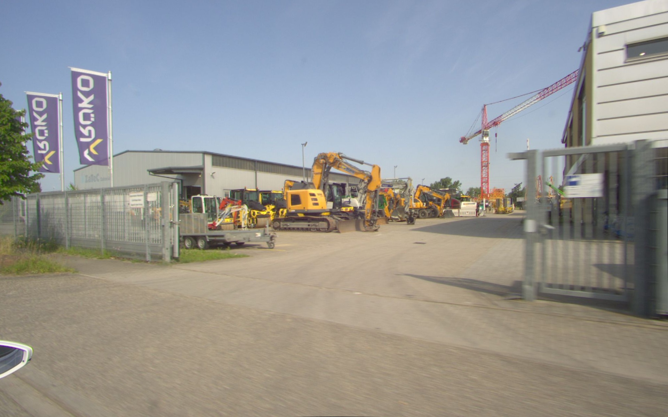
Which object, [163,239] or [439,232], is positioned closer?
[163,239]

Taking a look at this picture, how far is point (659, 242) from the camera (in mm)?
4060

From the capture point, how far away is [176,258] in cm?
997

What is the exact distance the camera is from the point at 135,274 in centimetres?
785

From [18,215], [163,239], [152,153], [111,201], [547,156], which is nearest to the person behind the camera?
[547,156]

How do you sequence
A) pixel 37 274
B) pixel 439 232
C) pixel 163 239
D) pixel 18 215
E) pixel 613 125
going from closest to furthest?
pixel 37 274 → pixel 163 239 → pixel 613 125 → pixel 18 215 → pixel 439 232

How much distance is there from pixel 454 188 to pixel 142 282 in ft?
151

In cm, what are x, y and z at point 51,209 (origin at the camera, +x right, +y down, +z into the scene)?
(-1122, -23, 1353)

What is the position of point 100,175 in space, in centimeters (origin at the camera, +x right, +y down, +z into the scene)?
(-3644, -592, 5327)

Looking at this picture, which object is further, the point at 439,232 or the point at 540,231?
the point at 439,232

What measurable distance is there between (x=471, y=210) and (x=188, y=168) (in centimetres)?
3608

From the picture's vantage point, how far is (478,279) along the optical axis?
22.2 ft

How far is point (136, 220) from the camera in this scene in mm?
10095

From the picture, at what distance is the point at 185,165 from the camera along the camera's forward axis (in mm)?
42162

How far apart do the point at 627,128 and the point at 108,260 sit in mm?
17046

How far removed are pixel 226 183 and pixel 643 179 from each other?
4273 centimetres

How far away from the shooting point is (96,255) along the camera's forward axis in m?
10.7

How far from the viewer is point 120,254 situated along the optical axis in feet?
35.0

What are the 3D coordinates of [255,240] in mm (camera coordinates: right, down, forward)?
(-2795, 873, 12063)

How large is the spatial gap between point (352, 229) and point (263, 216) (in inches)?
349

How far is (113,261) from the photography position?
31.8ft

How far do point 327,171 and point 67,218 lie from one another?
1331 centimetres
